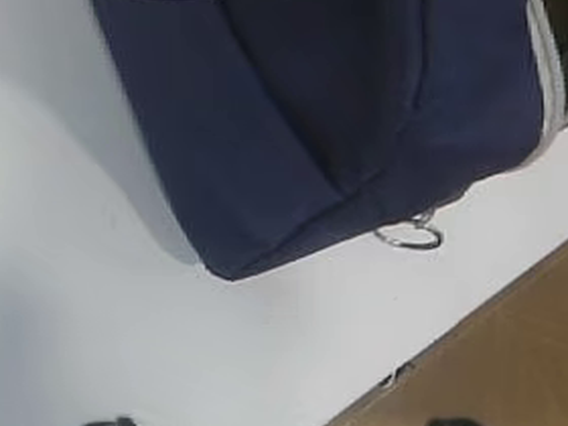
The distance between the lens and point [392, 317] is 49 centimeters.
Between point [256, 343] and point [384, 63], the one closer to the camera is point [384, 63].
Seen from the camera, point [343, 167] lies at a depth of 34 centimeters.
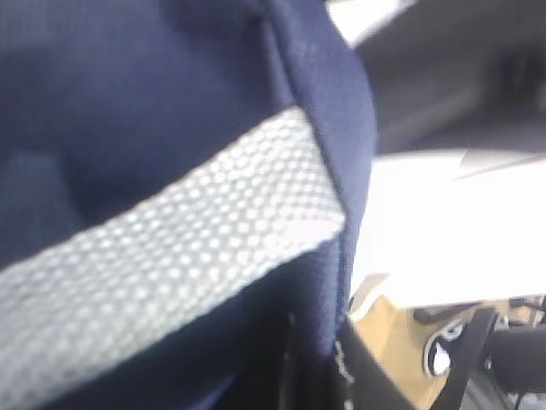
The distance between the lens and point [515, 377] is 57 centimeters.
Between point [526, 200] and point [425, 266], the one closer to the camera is point [526, 200].
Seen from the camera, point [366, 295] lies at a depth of 161 centimeters.
